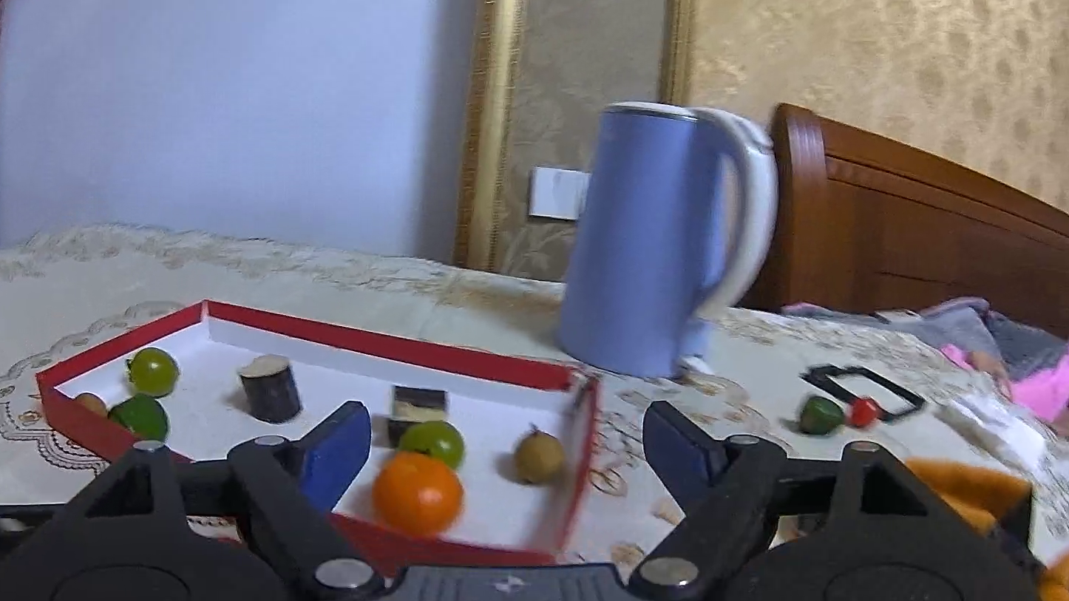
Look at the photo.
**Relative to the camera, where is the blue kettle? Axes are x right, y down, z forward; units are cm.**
(11.3, -2.8, 43.9)

